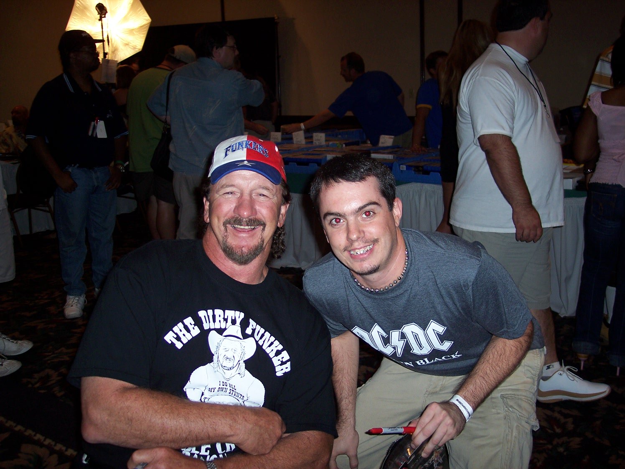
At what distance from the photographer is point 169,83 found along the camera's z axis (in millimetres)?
3406

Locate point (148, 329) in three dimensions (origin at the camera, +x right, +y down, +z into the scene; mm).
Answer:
(-431, 250, 1301)

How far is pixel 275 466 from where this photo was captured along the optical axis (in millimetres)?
1257

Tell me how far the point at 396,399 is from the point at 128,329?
1.04 meters

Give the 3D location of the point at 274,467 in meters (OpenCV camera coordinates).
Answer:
(-0.10, 0.59, 1.25)

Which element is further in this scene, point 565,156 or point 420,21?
point 420,21

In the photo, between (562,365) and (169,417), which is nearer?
(169,417)

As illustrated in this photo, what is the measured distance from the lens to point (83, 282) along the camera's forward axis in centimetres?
371

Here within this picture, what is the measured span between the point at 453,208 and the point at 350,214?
109 centimetres

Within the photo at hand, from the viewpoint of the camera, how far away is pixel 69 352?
3.16 meters

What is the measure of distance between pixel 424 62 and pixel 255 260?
8283mm

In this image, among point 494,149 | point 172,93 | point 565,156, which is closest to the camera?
point 494,149

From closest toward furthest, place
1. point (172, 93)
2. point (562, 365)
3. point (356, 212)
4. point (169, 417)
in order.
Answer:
point (169, 417) < point (356, 212) < point (562, 365) < point (172, 93)

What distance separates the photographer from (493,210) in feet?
7.37

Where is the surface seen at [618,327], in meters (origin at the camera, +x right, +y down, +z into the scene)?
(1.66, 0.51, 2.69)

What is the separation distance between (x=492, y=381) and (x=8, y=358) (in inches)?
116

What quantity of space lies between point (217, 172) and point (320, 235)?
8.40 feet

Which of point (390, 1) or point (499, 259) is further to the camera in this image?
point (390, 1)

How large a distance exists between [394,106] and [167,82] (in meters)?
2.66

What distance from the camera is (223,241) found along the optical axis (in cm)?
147

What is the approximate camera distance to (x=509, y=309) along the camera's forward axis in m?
1.48

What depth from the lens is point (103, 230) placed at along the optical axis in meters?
3.69

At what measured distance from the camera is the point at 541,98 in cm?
234
